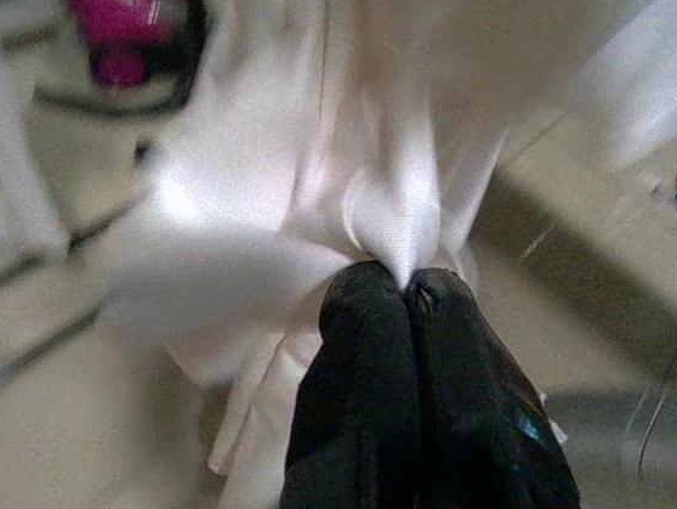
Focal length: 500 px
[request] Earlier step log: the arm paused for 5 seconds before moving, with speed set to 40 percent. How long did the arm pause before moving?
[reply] 5 seconds
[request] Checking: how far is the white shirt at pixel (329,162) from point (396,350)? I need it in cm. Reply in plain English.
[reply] Estimated: 6.5 cm.
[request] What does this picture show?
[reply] A black two-fingered gripper pinches a piece of pale white fabric, with a bright pink object and dark cables or bars blurred in the background.
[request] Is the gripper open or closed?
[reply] The gripper is closed.
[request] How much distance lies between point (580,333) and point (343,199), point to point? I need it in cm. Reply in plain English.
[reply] I get 96.8 cm.
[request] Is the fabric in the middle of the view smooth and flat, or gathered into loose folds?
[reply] Gathered into loose folds
